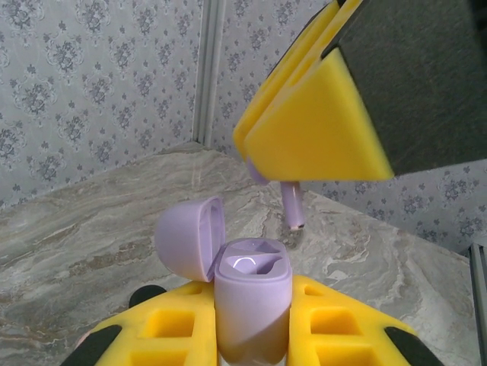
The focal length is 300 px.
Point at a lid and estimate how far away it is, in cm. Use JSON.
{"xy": [190, 229], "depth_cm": 7.1}
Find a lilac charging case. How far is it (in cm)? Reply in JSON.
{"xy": [244, 293], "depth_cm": 6.8}
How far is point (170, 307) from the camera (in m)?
0.069
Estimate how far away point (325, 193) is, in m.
0.770
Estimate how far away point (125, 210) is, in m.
0.537
